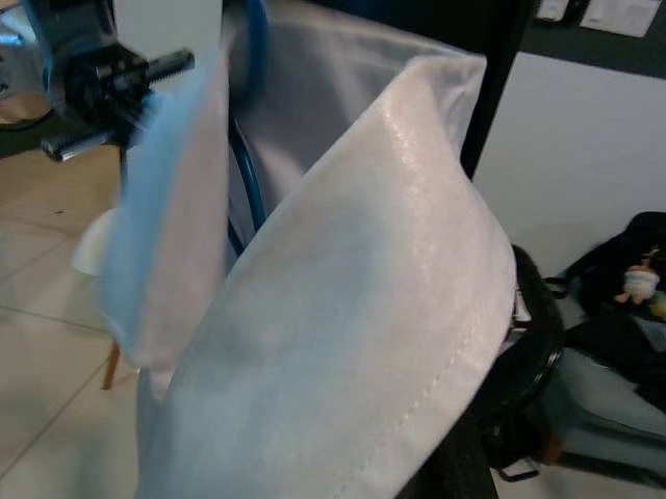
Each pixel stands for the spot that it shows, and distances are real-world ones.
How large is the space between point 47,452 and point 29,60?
974mm

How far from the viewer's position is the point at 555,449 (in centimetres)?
102.2

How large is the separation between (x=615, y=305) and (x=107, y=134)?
3.716 ft

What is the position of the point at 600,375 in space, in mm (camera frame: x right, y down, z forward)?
(600, 306, 937)

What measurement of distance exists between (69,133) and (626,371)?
43.37 inches

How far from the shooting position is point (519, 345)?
0.608 m

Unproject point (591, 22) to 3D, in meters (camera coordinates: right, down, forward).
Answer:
(0.605, -0.509, 0.986)

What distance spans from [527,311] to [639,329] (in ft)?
1.678

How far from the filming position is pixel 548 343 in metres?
0.569

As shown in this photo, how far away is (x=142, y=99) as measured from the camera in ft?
0.945

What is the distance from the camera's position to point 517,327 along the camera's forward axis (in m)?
0.621

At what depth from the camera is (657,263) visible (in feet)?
3.272

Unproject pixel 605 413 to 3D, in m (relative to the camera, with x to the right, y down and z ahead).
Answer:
(0.579, 0.371, 0.890)

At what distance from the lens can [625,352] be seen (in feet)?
3.023

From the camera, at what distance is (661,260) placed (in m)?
0.995

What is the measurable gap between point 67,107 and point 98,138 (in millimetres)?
31

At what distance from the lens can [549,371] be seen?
55.2 cm
